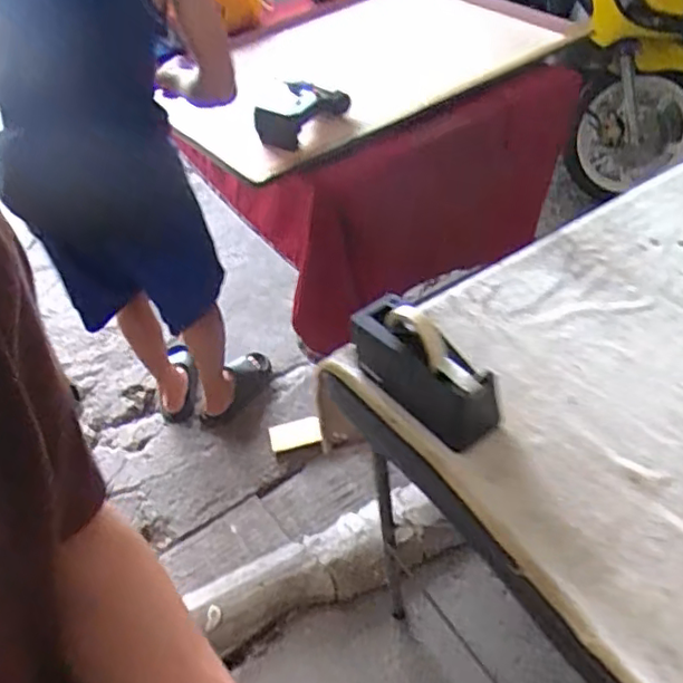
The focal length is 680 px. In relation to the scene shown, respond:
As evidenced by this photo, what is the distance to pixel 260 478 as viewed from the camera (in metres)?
1.685

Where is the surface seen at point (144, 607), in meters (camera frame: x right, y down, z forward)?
(-0.121, 0.164, 0.419)

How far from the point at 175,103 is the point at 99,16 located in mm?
326

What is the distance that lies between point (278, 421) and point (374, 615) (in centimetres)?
57.6

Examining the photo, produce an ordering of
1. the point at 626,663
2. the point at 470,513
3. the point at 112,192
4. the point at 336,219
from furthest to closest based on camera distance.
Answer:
the point at 336,219 → the point at 112,192 → the point at 470,513 → the point at 626,663

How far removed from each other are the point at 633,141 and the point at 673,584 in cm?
212.9

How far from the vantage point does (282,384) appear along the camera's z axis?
6.277 feet

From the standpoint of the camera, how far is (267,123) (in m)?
1.386

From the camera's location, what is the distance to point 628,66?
227.8 centimetres

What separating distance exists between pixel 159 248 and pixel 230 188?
1.398ft

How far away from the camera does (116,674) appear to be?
1.310ft

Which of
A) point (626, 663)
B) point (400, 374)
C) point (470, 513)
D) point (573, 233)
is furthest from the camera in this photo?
point (573, 233)

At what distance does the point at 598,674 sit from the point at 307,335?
3.497 feet

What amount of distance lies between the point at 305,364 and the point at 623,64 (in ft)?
4.913

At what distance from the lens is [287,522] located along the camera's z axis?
158.2 cm

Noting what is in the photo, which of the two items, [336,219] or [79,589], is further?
[336,219]

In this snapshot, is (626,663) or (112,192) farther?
(112,192)

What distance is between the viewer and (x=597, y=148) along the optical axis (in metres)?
2.411

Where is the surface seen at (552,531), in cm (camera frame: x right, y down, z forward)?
(22.9, 20.6, 73.7)

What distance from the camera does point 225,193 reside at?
1682mm

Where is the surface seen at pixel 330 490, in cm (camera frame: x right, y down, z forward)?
(-2.6, 36.1, 164.9)

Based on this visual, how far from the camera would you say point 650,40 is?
2141 millimetres

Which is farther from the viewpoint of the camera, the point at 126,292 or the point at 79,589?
the point at 126,292
